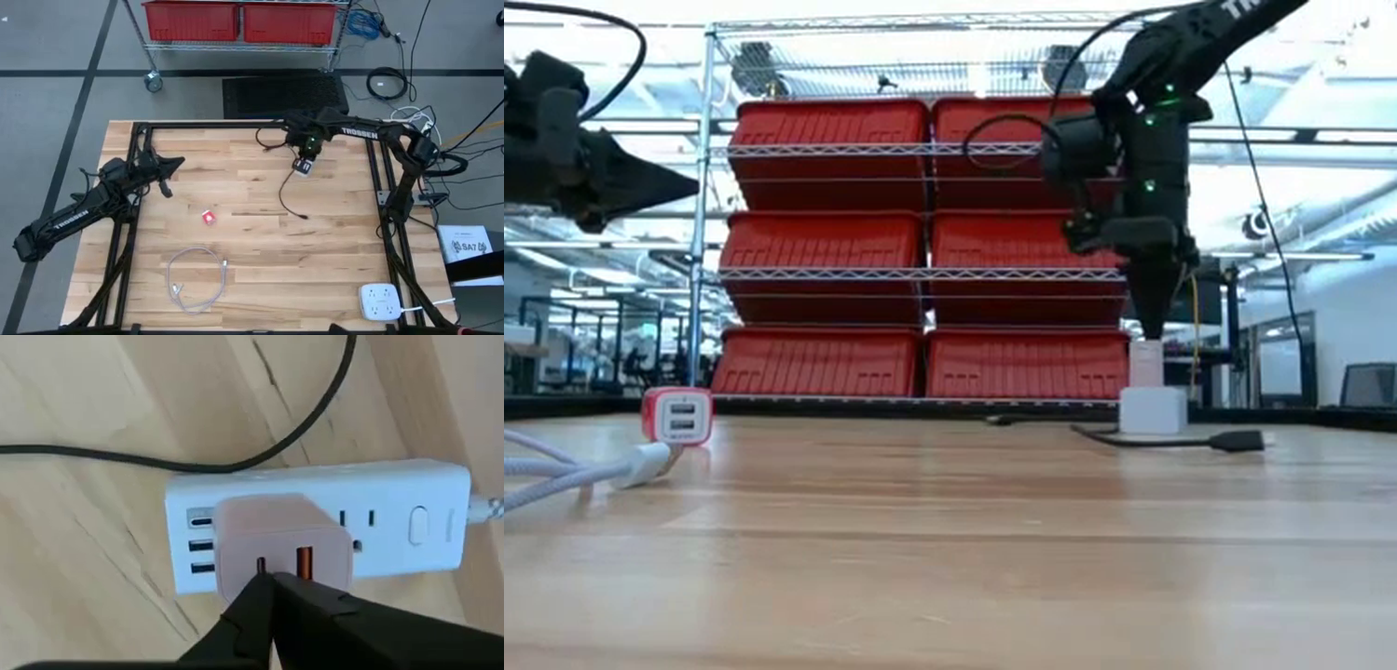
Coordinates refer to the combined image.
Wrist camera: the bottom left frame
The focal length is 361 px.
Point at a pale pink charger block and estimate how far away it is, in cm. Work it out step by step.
Pixel: (278, 539)
Opposite edges: (215, 552), (350, 536)
Size in pixels = √((350 − 215)² + (552 − 536)²) = 136 px
Actual size ≈ 4.1 cm
Distance = focal length × actual size ÷ size in pixels = 361 × 4.1 ÷ 136 = 10.9 cm
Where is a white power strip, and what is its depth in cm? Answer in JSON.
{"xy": [390, 526], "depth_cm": 14.6}
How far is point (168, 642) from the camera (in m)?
0.199
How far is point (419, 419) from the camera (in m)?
0.175
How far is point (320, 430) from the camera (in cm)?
17.3
